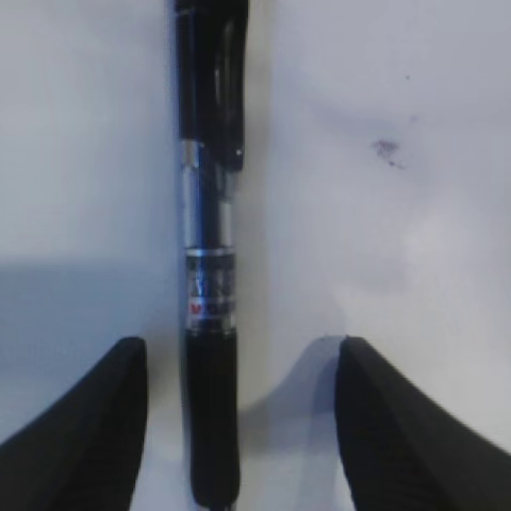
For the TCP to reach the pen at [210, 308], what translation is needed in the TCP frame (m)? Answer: Left by 0.007 m / up by 0.021 m / back by 0.005 m
